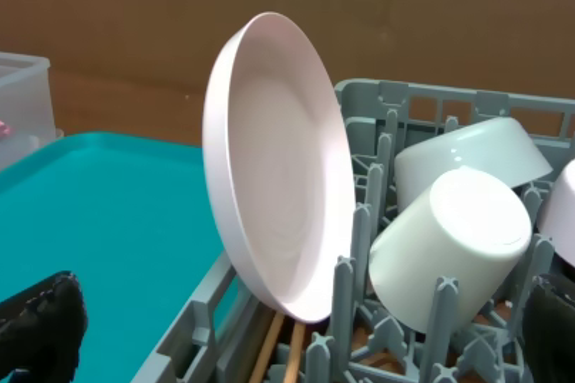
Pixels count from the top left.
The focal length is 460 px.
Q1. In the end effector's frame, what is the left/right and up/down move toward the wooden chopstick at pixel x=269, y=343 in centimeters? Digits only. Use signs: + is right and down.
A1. [-2.0, 15.4]

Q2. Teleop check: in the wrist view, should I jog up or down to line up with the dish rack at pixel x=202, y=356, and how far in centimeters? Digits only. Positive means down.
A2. 10.6

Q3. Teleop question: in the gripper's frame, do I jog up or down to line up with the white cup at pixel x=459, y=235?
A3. down

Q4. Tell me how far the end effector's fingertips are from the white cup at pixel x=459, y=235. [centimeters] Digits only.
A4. 15.6

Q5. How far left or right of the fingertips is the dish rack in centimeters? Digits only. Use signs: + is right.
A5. -4.5

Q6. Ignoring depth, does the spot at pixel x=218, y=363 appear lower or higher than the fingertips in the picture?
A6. lower

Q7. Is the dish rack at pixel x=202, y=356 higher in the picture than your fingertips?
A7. no

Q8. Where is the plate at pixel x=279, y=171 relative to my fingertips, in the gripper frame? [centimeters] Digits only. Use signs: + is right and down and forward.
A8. [-1.6, 8.0, 19.2]

